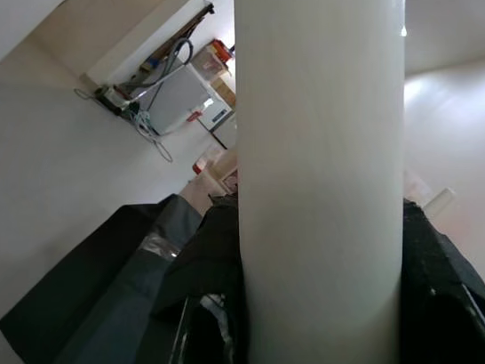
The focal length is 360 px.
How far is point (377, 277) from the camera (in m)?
0.062
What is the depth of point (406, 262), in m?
0.068
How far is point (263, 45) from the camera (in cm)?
6.0
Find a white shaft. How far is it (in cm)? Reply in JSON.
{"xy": [318, 13], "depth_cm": 5.7}
